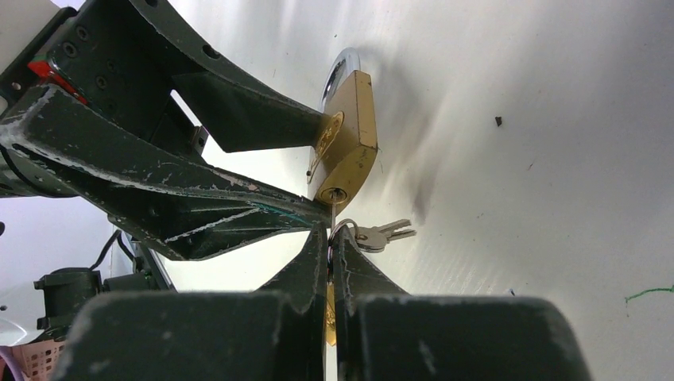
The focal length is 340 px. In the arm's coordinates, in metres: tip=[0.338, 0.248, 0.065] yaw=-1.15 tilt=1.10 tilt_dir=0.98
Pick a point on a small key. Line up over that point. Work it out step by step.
Small key: at (375, 236)
Spot straight below the gripper: (393, 221)
Offset right in the picture ≈ 0.010 m (measured parallel to the ground, though from here the point appears left of the landing spot)
Offset up in the picture ≈ -0.004 m
Picture right, in the arm's axes = (cos(yaw), sin(yaw)) = (cos(-1.15), sin(-1.15)) = (0.408, -0.913)
Picture up, in the arm's axes = (-sin(yaw), cos(yaw)) = (0.913, 0.408)
Move = offset right × picture right + offset up × picture up = 0.010 × (0.408, -0.913) + (-0.004) × (0.913, 0.408) = (0.000, -0.011) m
New position = tip + move = (0.338, 0.248) + (0.000, -0.011) = (0.338, 0.237) m
Length of the move = √(0.000² + (-0.011)²) = 0.011 m
Lined up before moving (within 0.02 m)? 0.011 < 0.02, so yes
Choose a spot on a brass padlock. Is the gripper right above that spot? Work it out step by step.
Brass padlock: at (345, 148)
Spot straight below the gripper: (393, 221)
Offset right in the picture ≈ 0.007 m (measured parallel to the ground, though from here the point appears left of the landing spot)
Offset up in the picture ≈ 0.034 m
Picture right, in the arm's axes = (cos(yaw), sin(yaw)) = (cos(-1.15), sin(-1.15)) = (0.408, -0.913)
Picture up, in the arm's axes = (-sin(yaw), cos(yaw)) = (0.913, 0.408)
Move = offset right × picture right + offset up × picture up = 0.007 × (0.408, -0.913) + 0.034 × (0.913, 0.408) = (0.034, 0.007) m
New position = tip + move = (0.338, 0.248) + (0.034, 0.007) = (0.372, 0.255) m
Length of the move = √(0.034² + 0.007²) = 0.035 m
Lined up (within 0.02 m)? 0.035 ≥ 0.02, so no
